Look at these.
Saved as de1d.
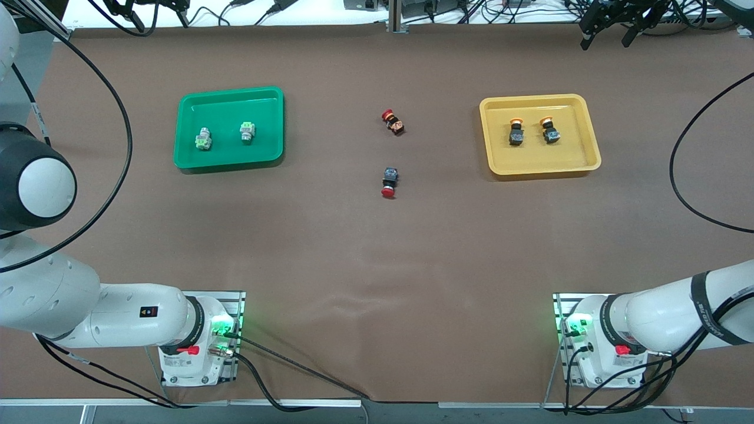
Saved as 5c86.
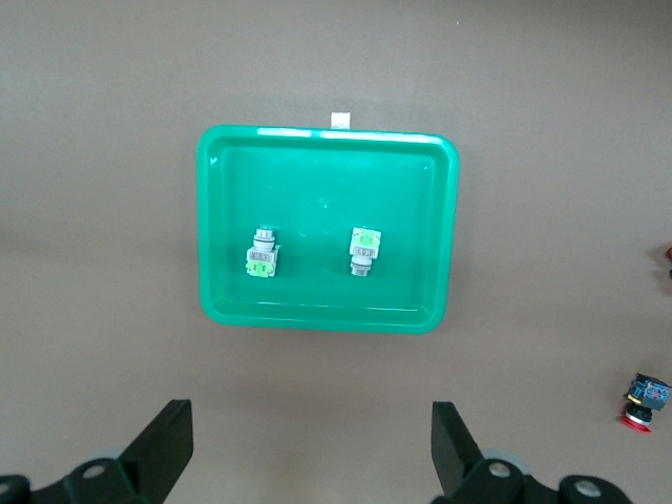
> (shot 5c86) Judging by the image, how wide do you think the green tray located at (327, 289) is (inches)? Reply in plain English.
13.1 in wide.
